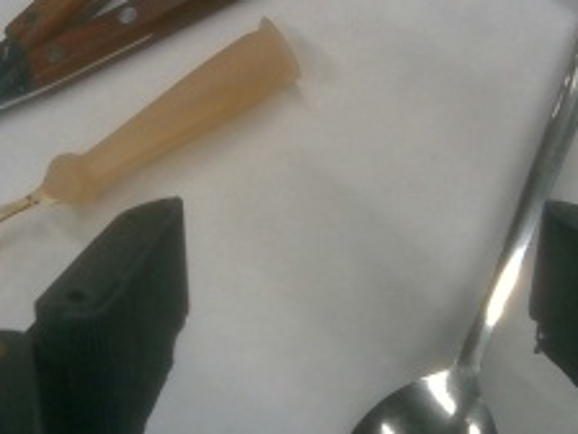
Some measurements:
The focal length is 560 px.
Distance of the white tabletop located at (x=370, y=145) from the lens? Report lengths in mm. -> 165 millimeters, roughly.
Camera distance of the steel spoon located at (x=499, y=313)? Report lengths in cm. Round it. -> Depth: 15 centimeters.
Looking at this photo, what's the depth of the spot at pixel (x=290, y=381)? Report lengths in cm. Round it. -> Close to 15 centimeters.
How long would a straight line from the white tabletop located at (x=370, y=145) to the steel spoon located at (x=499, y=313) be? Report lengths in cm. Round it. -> Looks like 6 centimeters.
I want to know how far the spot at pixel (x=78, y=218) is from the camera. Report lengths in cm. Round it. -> 17 centimeters from the camera.
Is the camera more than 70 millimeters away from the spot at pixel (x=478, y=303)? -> yep
